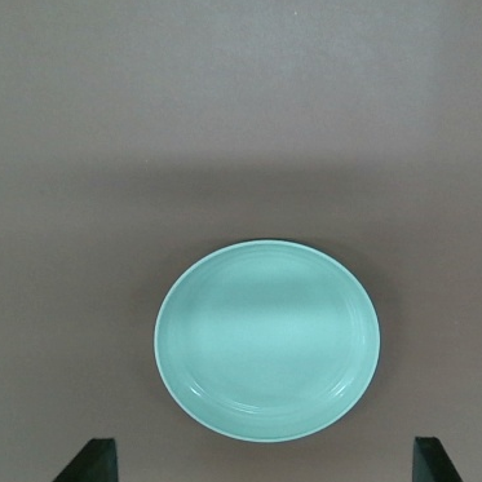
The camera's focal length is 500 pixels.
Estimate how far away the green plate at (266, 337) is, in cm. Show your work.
Real size ≈ 19.7 cm
Opposite edges: (155, 341), (379, 341)
Size in pixels = 379 - 155 = 224 px
Depth = focal length × real size / size in pixels = 500 × 19.7 / 224 = 44.0 cm
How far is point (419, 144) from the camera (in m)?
0.42
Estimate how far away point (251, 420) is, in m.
0.47
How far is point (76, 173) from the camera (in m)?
0.41
